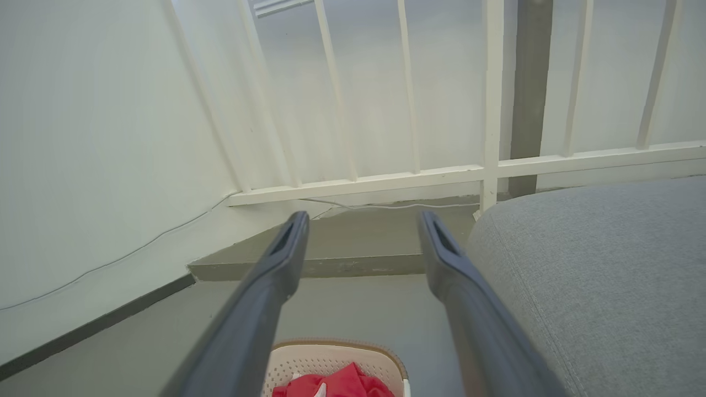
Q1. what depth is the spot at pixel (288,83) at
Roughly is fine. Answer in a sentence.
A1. The camera is 97 centimeters from the spot at pixel (288,83).

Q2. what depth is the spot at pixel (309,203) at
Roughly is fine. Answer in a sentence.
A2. The camera is 112 centimeters from the spot at pixel (309,203).

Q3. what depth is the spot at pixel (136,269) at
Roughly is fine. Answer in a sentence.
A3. The camera is 85 centimeters from the spot at pixel (136,269).

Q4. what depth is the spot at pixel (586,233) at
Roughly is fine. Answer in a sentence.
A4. The camera is 33 centimeters from the spot at pixel (586,233).

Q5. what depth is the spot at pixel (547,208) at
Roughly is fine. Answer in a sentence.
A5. The camera is 40 centimeters from the spot at pixel (547,208).

